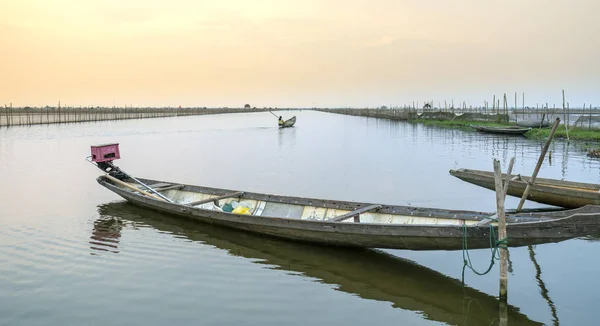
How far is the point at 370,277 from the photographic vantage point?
261 inches

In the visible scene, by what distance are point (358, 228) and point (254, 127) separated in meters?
50.9

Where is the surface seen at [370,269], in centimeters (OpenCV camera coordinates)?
(109, 164, 689)

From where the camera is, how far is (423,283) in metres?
6.42

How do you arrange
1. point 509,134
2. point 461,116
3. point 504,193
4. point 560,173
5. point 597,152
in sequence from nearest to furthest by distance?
point 504,193 → point 560,173 → point 597,152 → point 509,134 → point 461,116

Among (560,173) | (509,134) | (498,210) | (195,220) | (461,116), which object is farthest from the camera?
(461,116)

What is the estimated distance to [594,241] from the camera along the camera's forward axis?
8.01m

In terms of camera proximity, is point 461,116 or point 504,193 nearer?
point 504,193

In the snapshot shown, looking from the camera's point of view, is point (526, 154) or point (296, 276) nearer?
point (296, 276)

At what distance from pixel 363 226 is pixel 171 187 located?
6204 millimetres

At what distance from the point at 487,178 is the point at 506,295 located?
6.78 metres

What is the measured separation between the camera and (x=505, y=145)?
2805 cm

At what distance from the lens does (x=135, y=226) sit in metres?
9.53

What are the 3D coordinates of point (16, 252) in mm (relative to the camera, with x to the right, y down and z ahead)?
(-4896, 1546, 7707)

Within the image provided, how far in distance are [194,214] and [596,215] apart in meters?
6.74

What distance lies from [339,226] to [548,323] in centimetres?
303

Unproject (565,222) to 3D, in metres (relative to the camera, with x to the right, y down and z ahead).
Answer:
(3.15, 0.71, 5.30)

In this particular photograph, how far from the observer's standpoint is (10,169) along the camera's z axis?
60.7 ft

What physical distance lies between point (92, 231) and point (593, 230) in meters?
8.71

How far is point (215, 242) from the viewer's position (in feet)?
27.3

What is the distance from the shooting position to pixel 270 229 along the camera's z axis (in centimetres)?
795

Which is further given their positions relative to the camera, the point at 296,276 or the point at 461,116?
the point at 461,116

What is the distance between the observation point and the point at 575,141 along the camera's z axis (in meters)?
28.0
